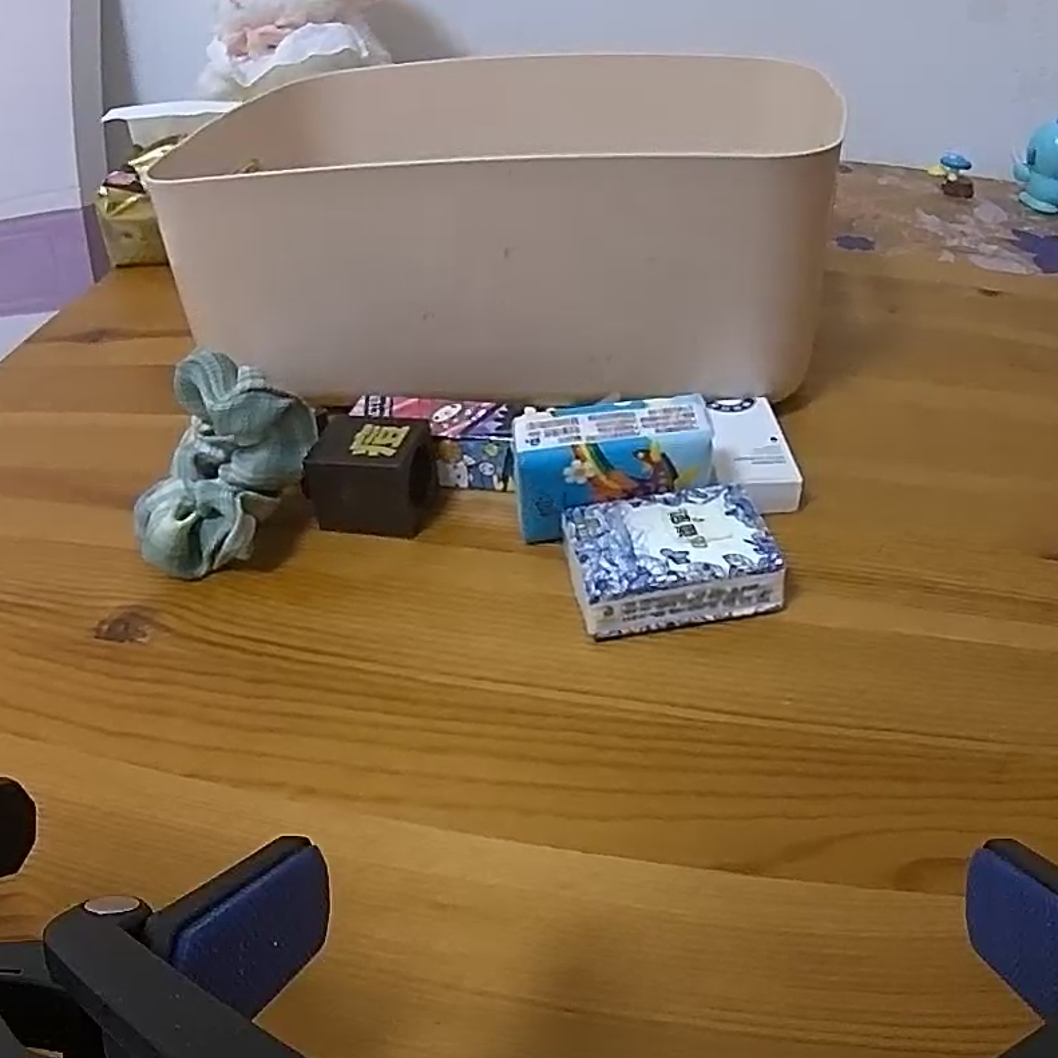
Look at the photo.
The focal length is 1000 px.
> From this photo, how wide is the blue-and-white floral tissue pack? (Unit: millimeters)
Roughly 66 mm.
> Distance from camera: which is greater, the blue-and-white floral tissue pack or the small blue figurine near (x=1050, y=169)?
The small blue figurine, by depth.
